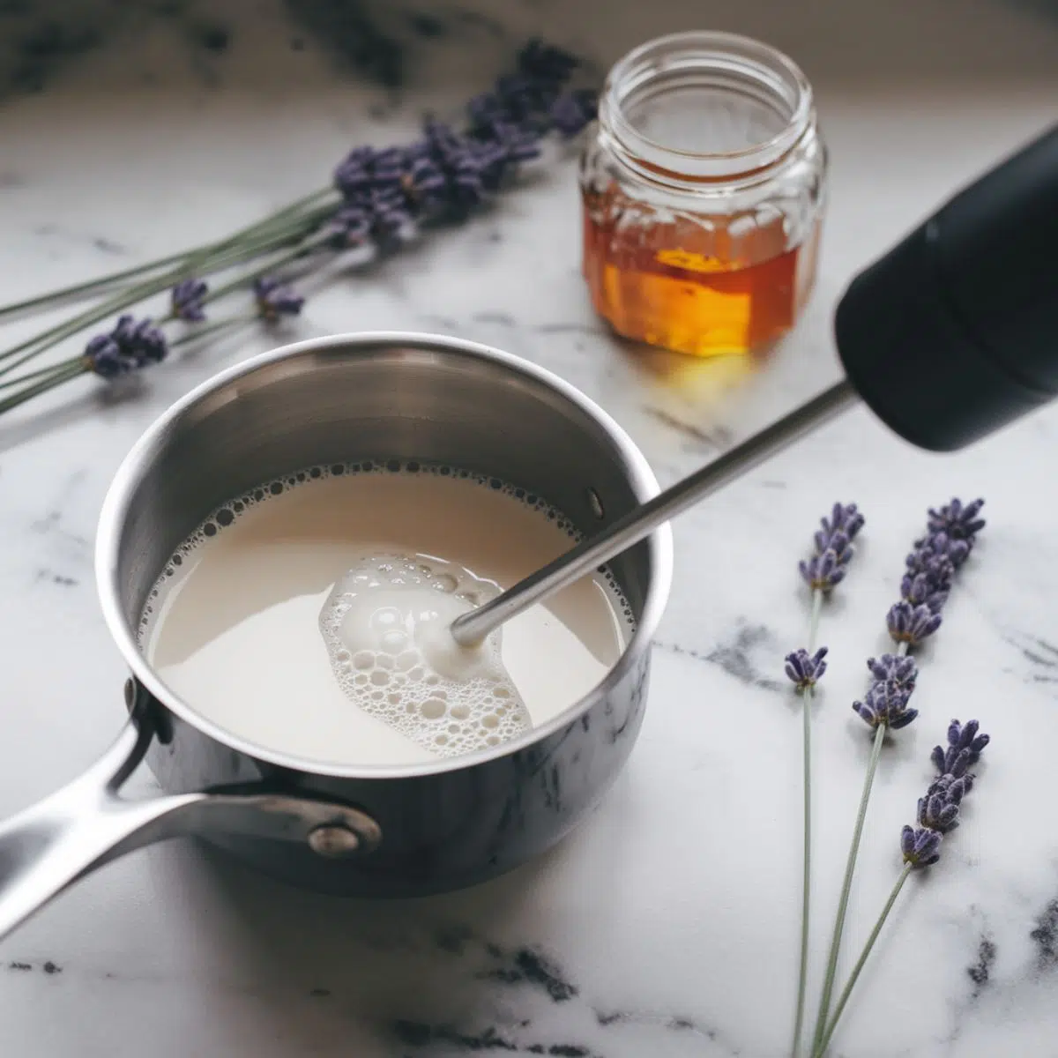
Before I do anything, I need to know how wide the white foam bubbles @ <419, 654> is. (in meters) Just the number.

0.045

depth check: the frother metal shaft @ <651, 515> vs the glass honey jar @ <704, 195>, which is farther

glass honey jar

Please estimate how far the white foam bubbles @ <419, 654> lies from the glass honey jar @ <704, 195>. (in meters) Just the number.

0.163

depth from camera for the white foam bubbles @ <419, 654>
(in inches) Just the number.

22.9

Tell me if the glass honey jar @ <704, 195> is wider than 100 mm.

no

